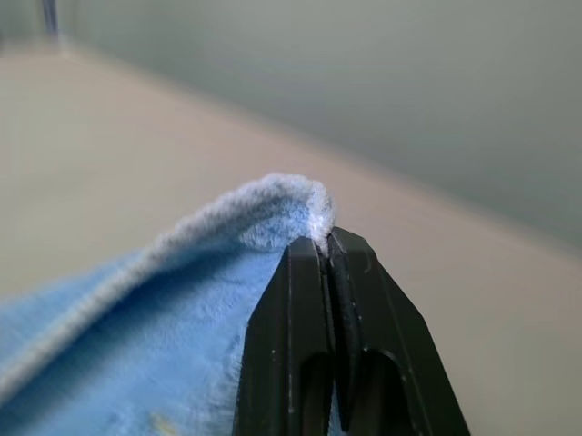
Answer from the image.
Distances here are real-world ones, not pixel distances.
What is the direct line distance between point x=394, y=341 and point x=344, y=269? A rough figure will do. ~2 centimeters
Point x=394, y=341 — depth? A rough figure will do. ~6 centimeters
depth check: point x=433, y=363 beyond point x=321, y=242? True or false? false
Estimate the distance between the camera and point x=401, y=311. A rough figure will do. ~7 centimeters
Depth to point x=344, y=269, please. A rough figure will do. ~8 centimeters
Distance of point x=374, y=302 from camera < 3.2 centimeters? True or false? false
